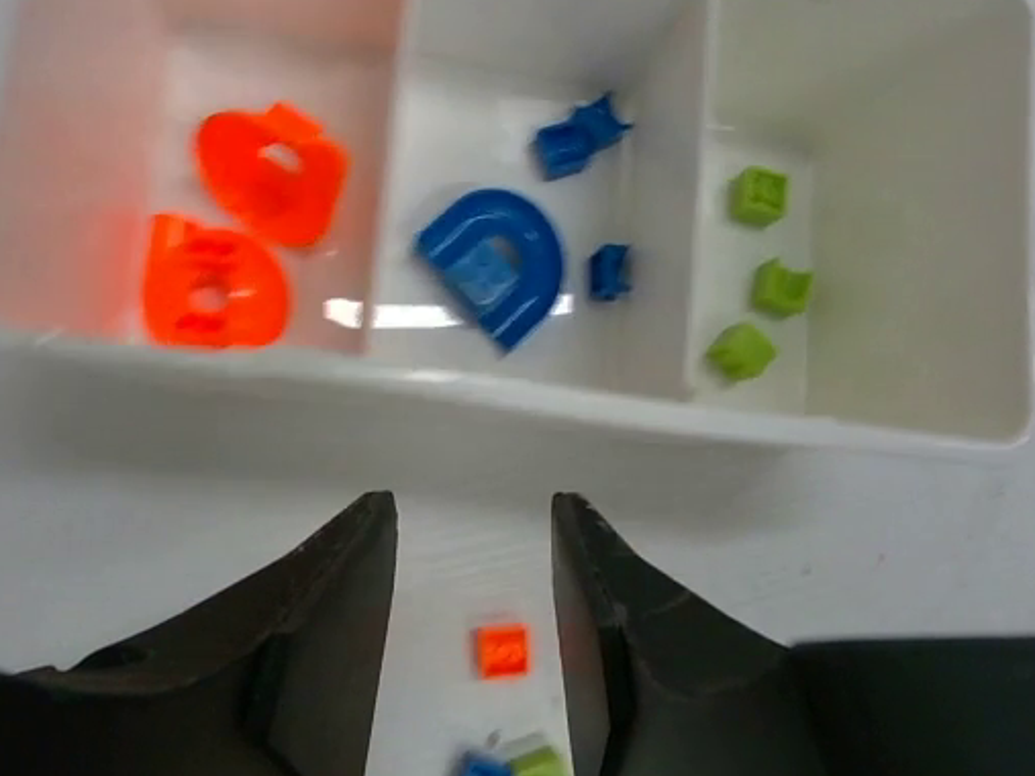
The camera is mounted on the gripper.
**If a lidar swept both from the same distance, which of the blue lego @ (x=507, y=297) or the orange cube @ (x=499, y=644) would it hit with more beams?**
the blue lego

**If this photo were flipped left-to-right, on which side would the green cube @ (x=758, y=195) appear, right or left?**
left

**When sorting by increasing size, is it an error if the blue lego @ (x=507, y=297) comes later than the orange cube @ (x=499, y=644)?**
no

**Setting something down next to the blue lego @ (x=507, y=297) but not between the blue lego @ (x=507, y=297) and the green cube @ (x=758, y=195), which side of the blue lego @ (x=507, y=297) should it go, right or left?**
left

